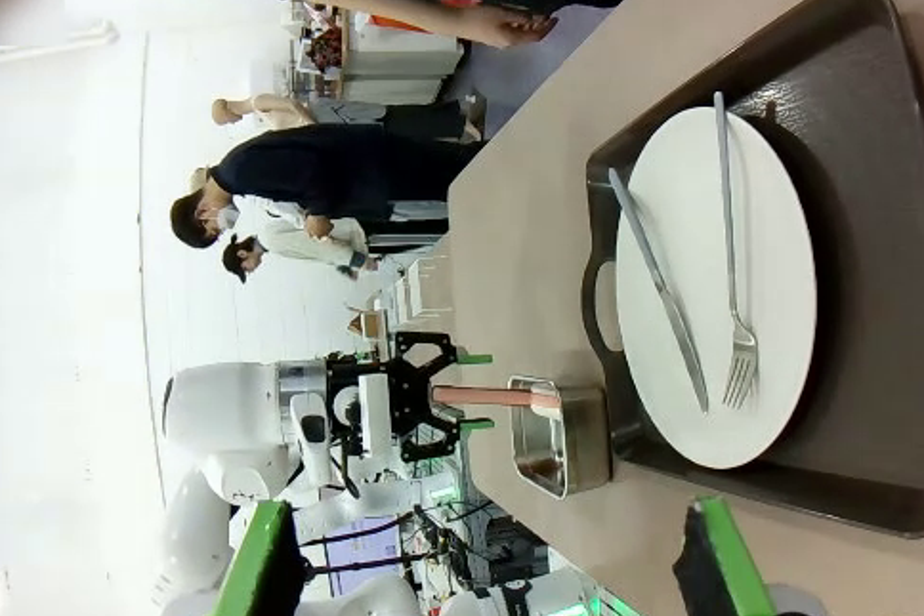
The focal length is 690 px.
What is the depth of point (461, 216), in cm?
127.5
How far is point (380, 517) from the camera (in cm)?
248.8
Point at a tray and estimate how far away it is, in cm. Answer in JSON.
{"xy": [865, 454], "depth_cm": 36.3}
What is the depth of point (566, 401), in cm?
68.7
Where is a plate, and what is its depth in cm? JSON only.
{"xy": [674, 182], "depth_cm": 51.2}
